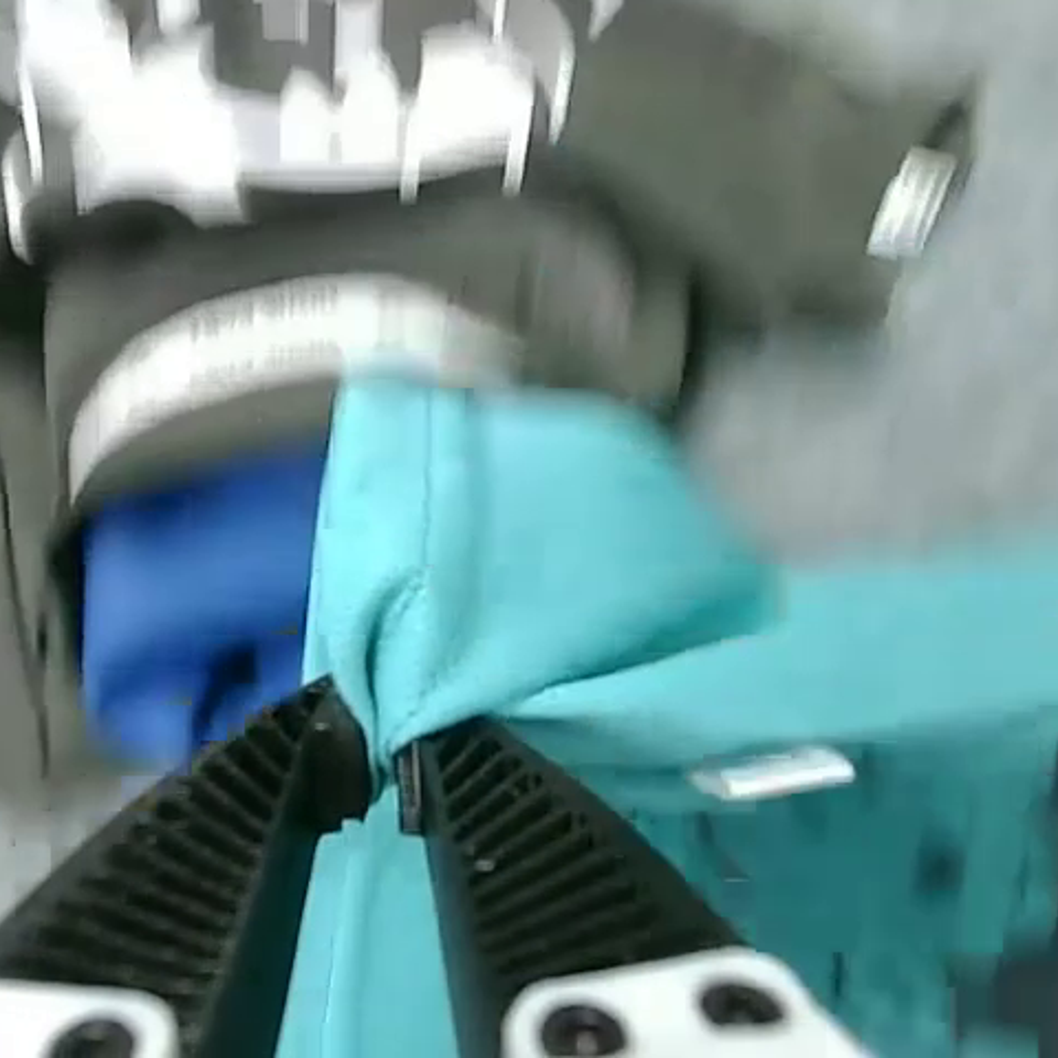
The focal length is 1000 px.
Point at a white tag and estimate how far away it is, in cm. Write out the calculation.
Pixel: (911, 203)
Opposite edges: (884, 194), (937, 216)
Size in pixels = sqrt((937 - 884)**2 + (216 - 194)**2) = 57 px
Real size ~ 1.5 cm
Depth = focal length * real size / size in pixels = 1000 * 1.5 / 57 = 26.3 cm
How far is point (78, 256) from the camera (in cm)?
19.9
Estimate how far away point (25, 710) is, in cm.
19.5
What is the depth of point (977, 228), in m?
0.25
